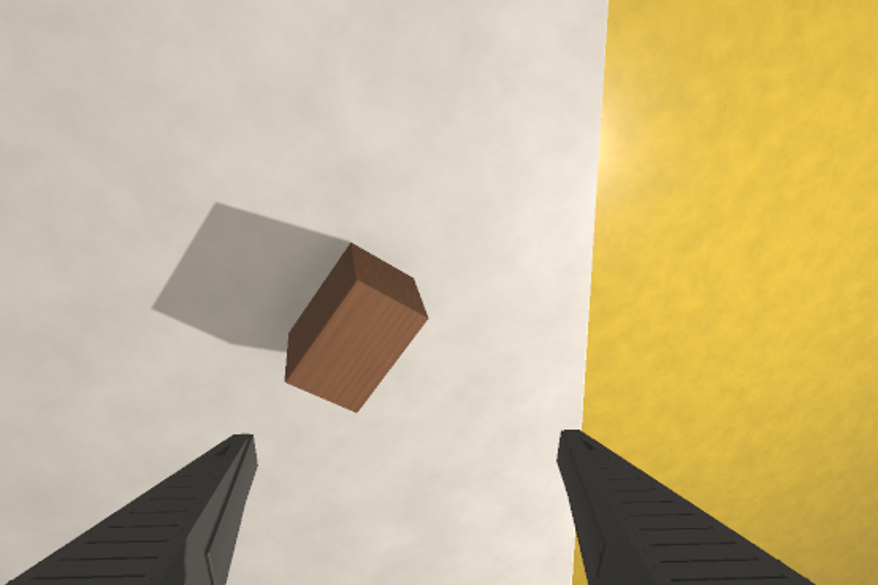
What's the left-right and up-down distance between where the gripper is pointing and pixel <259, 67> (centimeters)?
9.2cm to the left, 5.6cm up
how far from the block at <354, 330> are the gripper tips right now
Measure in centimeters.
24.0cm
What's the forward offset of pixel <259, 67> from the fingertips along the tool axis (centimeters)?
27.1cm
